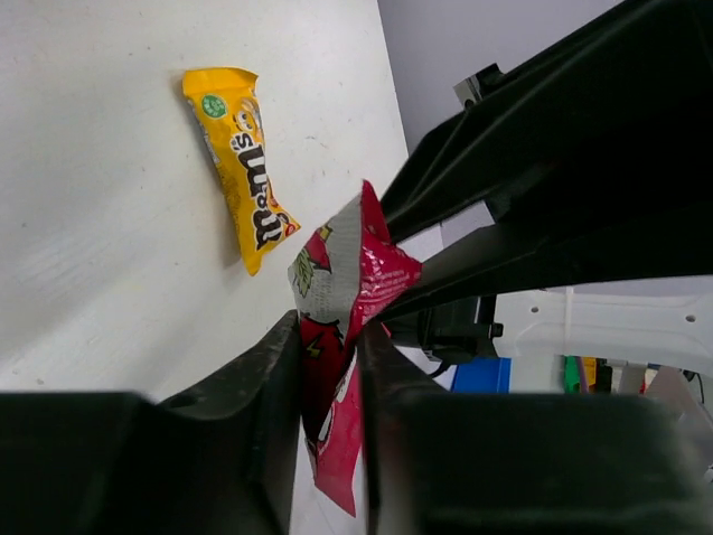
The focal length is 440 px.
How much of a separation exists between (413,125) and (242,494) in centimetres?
64.2

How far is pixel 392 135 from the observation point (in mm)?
576

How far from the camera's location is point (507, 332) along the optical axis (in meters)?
0.429

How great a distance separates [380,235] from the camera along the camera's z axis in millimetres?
117

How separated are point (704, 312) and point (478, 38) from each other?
1.340 feet

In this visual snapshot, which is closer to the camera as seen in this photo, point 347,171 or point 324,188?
point 324,188

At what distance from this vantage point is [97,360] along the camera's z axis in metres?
0.222

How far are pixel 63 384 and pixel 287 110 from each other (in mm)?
263

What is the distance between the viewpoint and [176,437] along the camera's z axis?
45mm

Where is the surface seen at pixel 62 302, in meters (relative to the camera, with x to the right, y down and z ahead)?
(-0.142, 0.017, 0.206)

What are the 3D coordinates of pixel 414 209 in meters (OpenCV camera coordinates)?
(0.017, -0.017, 0.133)

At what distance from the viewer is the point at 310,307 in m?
0.124

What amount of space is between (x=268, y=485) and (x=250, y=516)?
1.2cm

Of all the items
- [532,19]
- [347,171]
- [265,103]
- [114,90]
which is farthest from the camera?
[532,19]

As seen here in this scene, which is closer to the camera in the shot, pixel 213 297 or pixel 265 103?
pixel 213 297

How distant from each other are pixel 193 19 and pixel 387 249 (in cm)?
24.6

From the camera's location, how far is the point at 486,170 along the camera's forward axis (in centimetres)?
12.5

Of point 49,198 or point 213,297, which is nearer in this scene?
point 49,198

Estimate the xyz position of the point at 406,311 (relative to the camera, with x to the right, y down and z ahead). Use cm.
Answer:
(1.7, 1.5, 15.3)

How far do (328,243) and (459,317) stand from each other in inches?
14.05

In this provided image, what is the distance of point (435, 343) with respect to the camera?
1.513ft

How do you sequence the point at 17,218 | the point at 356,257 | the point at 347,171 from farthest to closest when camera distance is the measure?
the point at 347,171 > the point at 17,218 > the point at 356,257

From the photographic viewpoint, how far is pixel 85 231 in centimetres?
21.6
